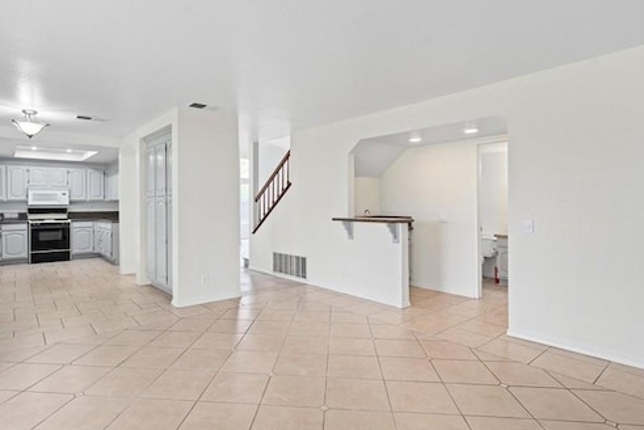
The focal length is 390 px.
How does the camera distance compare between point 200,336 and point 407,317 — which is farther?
point 407,317

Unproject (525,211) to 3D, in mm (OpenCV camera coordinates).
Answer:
(1841, -35, 3642)

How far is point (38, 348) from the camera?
129 inches

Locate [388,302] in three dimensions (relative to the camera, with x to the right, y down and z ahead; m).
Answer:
(0.81, 1.07, 4.87)

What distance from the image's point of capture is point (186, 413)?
7.59ft

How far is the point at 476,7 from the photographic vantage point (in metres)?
2.33

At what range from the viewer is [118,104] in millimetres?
4310

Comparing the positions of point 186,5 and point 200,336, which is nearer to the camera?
point 186,5

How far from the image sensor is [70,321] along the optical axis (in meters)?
4.02

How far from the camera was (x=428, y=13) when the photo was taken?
2382 millimetres

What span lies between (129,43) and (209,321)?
9.04 feet

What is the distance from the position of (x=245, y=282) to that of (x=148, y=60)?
153 inches

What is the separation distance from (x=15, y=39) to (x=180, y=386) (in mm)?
2679

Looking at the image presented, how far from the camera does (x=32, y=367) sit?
9.42 feet

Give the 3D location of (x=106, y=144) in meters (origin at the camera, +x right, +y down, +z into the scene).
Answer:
(-3.74, -1.22, 6.45)

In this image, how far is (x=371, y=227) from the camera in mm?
5117

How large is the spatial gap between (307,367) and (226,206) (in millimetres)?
2600

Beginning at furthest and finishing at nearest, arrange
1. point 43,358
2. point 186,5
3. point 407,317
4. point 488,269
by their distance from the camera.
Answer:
point 488,269, point 407,317, point 43,358, point 186,5

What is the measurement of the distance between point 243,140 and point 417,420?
540cm

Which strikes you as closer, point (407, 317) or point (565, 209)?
point (565, 209)

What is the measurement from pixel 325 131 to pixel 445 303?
286 centimetres

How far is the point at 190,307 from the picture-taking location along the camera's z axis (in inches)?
181

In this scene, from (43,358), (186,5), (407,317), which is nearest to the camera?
(186,5)
